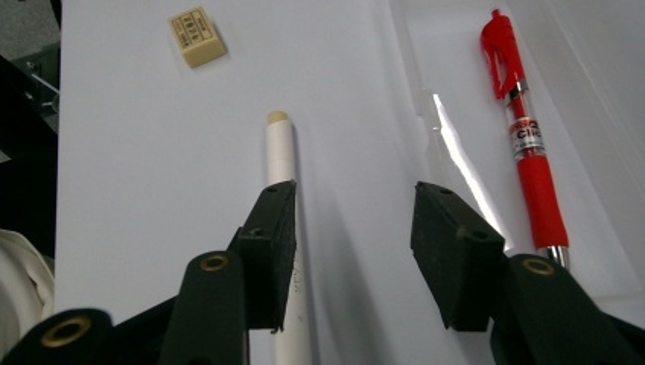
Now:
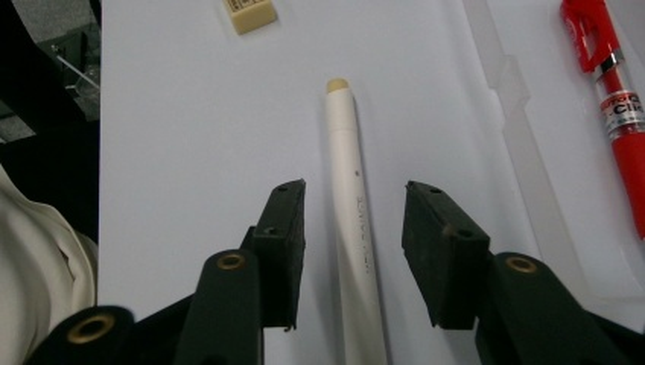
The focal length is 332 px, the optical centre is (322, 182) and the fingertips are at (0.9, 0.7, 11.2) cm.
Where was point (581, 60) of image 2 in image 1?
[495, 87]
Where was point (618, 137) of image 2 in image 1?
[521, 158]
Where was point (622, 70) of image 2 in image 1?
[526, 98]
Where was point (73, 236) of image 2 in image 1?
[40, 260]
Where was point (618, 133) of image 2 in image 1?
[521, 154]
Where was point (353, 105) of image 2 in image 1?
[292, 136]
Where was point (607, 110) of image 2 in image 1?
[513, 134]
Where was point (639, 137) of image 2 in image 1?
[537, 159]
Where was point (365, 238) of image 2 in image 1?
[296, 259]
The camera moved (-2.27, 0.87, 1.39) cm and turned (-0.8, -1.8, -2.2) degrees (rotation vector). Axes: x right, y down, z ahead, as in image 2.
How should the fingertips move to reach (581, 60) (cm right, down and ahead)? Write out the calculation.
Same point in image 1: (495, 87)
Lens distortion: small
Without the rotation = (495, 87) rotated by (0.8, 1.8, 2.2) degrees = (513, 87)
Parallax in x = 513 - 581 = -68 px
Pixels from centre = 513 - 322 = 191 px
Depth = (focal length · move right - pixels from centre · move ahead) / parallax = (332 · (-2.27) - 191 · 1.39) / (-68) = (-753.64 - 265.49) / (-68) = -1019.13 / (-68) = 15.0 cm
Right of the camera ≈ 11.9 cm
Down from the camera ≈ -5.6 cm
Offset = (right, down, depth) - fingertips = (11.9, -5.6, 15.0) - (0.9, 0.7, 11.2) = (11.0, -6.3, 3.8) cm
Between the fingers? no
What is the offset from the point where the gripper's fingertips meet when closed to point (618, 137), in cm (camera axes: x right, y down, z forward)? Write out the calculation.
Same point in image 1: (521, 158)
Lens distortion: small
Without the rotation = (521, 158) rotated by (0.8, 1.8, 2.2) degrees = (537, 161)
Parallax in x = 537 - 618 = -81 px
Pixels from centre = 537 - 322 = 215 px
Depth = (focal length · move right - pixels from centre · move ahead) / parallax = (332 · (-2.27) - 215 · 1.39) / (-81) = (-753.64 - 298.85) / (-81) = -1052.49 / (-81) = 13.0 cm
Right of the camera = (x - centre x) · depth / focal length = (618 - 322) · 13.0 / 332 = 11.6 cm
Down from the camera = (y - centre y) · depth / focal length = (137 - 182) · 13.0 / 332 = -1.8 cm
Offset = (right, down, depth) - fingertips = (11.6, -1.8, 13.0) - (0.9, 0.7, 11.2) = (10.7, -2.5, 1.8) cm
Between the fingers? no
